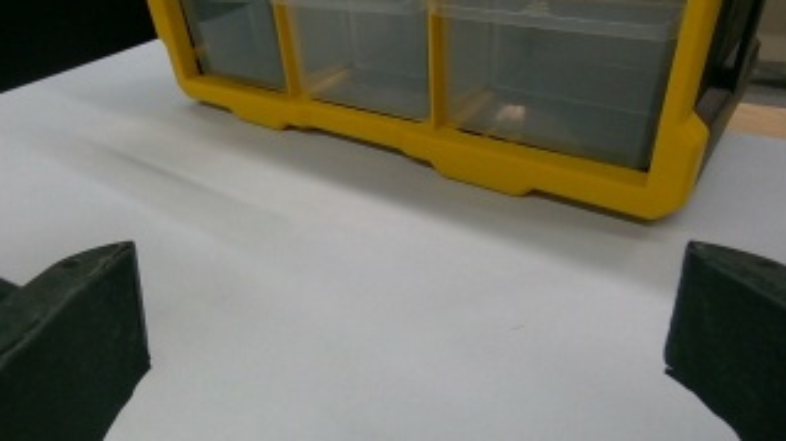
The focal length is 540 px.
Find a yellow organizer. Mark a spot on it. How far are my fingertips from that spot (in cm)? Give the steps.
Where the fingertips would meet: at (398, 255), depth ≈ 11.2 cm
Yellow organizer: at (580, 50), depth ≈ 24.7 cm
Forward = object depth − fingertip depth = 24.7 − 11.2 = 13.5 cm
Right of the fingertips ≈ 9.5 cm
Down from the fingertips ≈ -8.7 cm
Total distance = √(forward² + right² + down²) = √(13.5² + 9.5² + (-8.7)²) = 18.7 cm
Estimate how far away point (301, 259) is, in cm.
26.6
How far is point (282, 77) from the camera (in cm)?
39.0
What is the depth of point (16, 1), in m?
0.904
